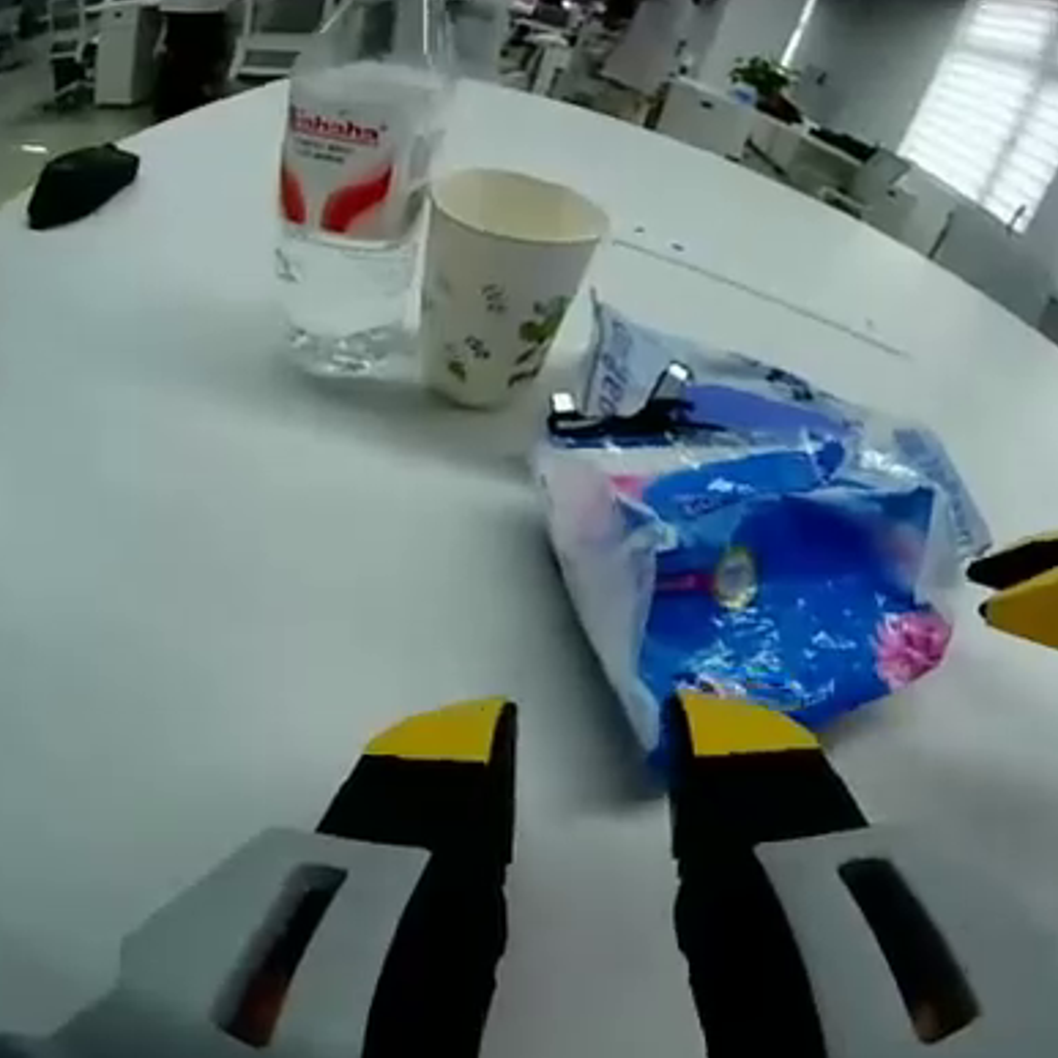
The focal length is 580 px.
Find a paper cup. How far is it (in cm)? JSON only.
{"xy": [498, 282], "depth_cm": 18.4}
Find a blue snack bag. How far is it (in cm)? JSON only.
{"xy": [758, 583], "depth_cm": 16.8}
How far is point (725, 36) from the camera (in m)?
4.489
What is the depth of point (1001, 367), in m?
0.610
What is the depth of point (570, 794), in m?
0.135
